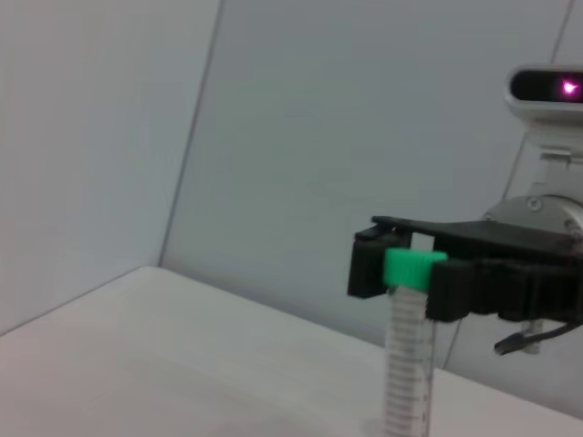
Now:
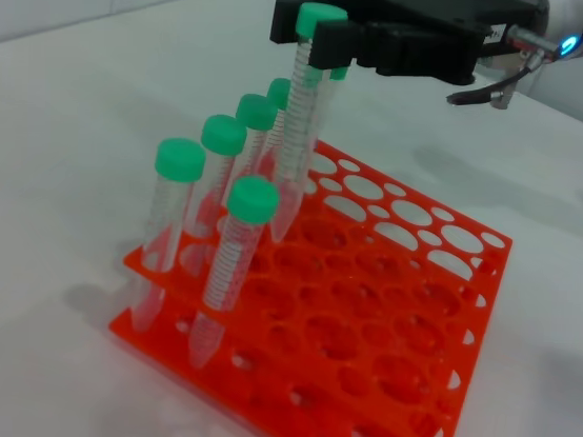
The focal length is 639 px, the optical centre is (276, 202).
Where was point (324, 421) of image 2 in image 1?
out of view
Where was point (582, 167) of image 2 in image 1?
out of view
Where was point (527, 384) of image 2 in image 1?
out of view
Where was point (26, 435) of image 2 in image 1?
out of view
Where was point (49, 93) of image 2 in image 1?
out of view
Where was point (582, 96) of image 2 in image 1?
[501, 364]
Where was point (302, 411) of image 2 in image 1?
out of view
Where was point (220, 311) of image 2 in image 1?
out of view
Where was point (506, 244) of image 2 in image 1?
out of view
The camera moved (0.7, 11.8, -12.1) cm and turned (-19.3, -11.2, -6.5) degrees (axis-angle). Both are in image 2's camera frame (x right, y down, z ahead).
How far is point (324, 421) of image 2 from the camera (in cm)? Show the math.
Match in image 1: out of view, so can't triangulate
Estimated depth ≈ 31.9 cm
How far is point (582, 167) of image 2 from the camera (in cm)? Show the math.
Match in image 1: out of view, so can't triangulate
Estimated depth ≈ 72.4 cm
